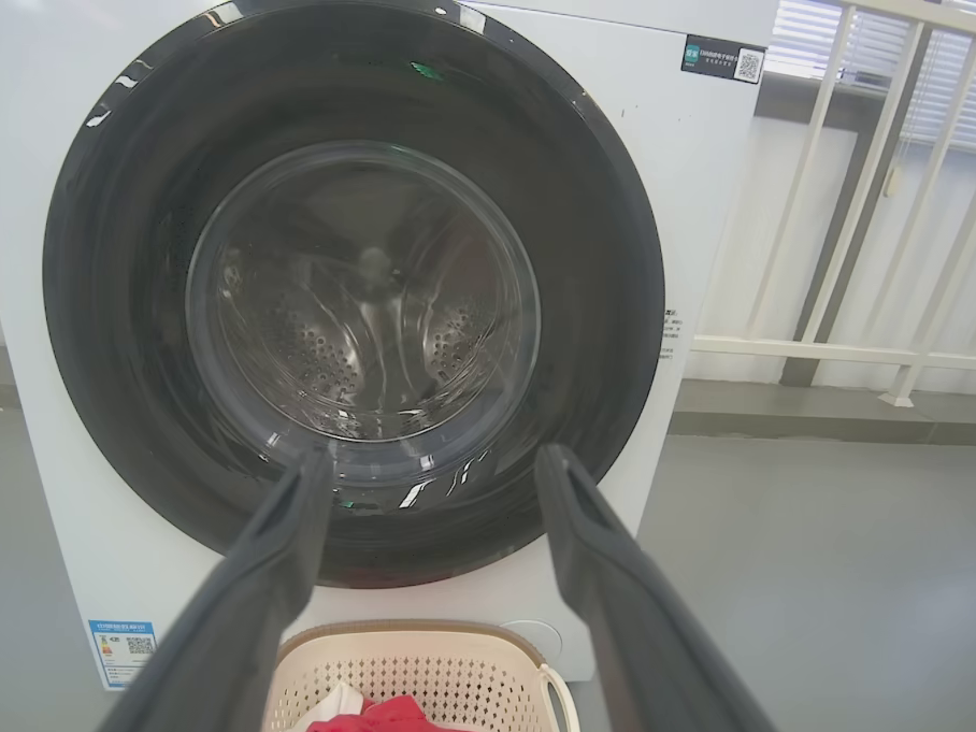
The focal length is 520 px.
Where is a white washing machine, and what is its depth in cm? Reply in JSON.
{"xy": [350, 211], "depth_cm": 41.8}
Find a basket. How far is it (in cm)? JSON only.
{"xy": [474, 673], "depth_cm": 56.4}
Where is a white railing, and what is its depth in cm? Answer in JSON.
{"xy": [914, 356], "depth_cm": 142.0}
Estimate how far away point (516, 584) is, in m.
0.553
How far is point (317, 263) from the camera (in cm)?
44.5
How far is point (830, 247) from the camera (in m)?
1.374
